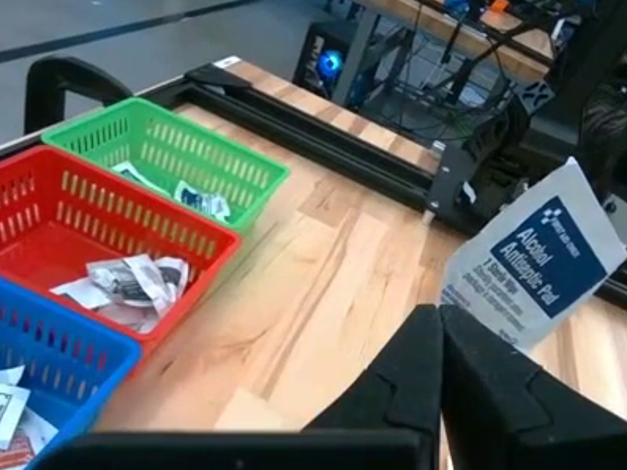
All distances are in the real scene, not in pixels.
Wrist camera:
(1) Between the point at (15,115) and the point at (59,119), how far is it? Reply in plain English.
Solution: Between the point at (59,119) and the point at (15,115), the distance is 1708 millimeters.
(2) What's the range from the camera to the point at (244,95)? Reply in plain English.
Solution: From where the picture was taken, the point at (244,95) is about 654 millimeters away.
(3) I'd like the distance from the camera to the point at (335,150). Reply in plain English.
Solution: The point at (335,150) is at a depth of 619 millimeters.
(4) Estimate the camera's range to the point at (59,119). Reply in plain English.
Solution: The distance from the camera to the point at (59,119) is 551 millimeters.
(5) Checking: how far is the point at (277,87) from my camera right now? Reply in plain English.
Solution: Looking through the camera, the point at (277,87) is about 733 millimeters away.
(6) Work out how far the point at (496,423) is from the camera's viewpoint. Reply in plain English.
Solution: The range from the camera to the point at (496,423) is 62 millimeters.
